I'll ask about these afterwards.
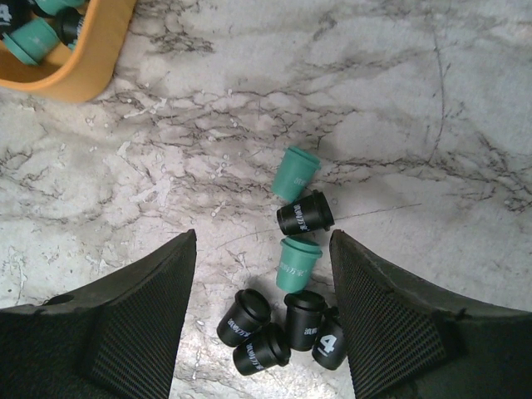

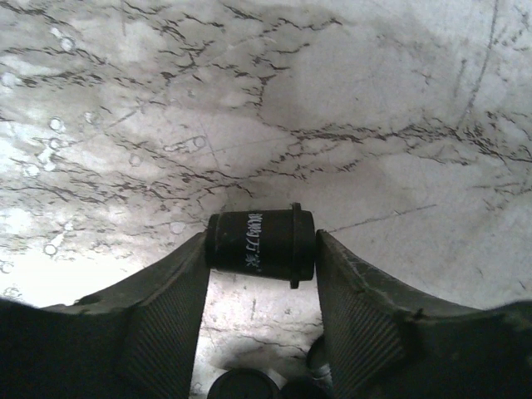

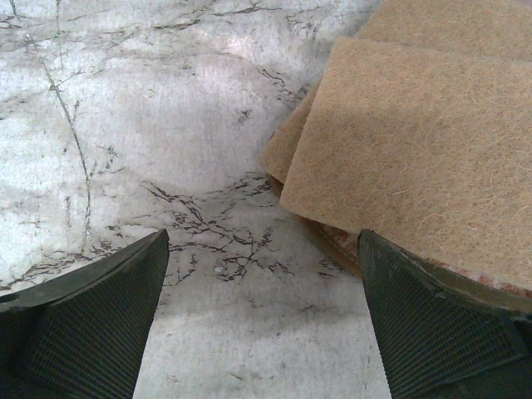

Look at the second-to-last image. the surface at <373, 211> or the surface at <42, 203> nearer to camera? surface at <42, 203>
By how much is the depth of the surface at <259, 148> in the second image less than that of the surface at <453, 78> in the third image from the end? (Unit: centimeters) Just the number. 14.6
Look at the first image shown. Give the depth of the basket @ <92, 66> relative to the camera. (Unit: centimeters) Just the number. 28.9
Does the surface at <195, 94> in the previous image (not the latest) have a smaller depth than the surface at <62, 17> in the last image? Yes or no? yes
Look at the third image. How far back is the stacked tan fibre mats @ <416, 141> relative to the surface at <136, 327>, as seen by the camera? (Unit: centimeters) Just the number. 4.3
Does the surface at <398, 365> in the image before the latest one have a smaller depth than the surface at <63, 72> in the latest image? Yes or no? yes
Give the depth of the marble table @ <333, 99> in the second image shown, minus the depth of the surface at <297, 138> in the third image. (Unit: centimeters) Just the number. -2.5
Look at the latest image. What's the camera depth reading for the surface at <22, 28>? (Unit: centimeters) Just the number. 20.9
